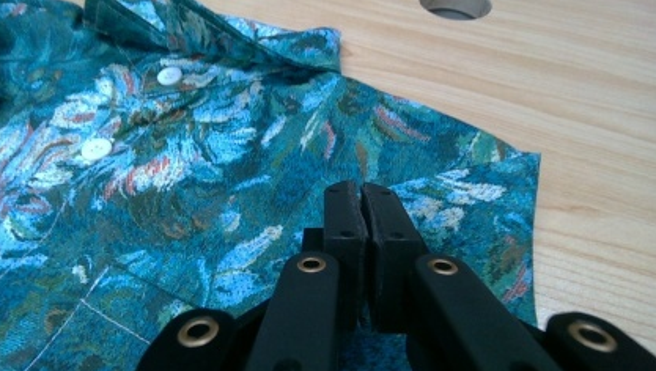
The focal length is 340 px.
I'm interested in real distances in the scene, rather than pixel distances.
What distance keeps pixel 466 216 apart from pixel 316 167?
0.07m

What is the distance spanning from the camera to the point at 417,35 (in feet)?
0.71

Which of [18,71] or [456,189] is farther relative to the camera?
[18,71]

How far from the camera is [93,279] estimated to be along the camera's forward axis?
0.12m

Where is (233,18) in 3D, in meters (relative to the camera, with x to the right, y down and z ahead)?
(-0.060, -0.107, 0.218)

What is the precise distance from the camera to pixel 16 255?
0.414 feet

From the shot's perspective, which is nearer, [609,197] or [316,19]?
[609,197]

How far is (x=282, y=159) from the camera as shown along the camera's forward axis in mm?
155

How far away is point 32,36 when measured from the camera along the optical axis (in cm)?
20.3

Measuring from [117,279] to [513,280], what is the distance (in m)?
0.14

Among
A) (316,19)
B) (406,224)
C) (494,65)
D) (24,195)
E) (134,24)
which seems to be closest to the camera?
(406,224)

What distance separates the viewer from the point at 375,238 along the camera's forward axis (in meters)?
0.08

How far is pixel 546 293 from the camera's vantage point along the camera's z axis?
121 mm

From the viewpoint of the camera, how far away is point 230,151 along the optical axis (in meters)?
0.16

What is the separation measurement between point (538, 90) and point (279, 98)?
0.14 metres

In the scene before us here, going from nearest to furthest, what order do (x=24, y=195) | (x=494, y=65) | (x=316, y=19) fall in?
(x=24, y=195) < (x=494, y=65) < (x=316, y=19)

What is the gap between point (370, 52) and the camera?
20.6 centimetres

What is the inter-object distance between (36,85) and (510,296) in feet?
0.78

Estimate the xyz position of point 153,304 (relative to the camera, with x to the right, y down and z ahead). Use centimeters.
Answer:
(-6.0, 4.1, 11.6)

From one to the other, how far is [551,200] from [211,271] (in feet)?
0.46

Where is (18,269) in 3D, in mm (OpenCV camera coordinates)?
(-113, 31, 123)

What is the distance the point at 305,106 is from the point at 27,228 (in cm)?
12.3

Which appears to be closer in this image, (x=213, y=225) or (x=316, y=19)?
(x=213, y=225)
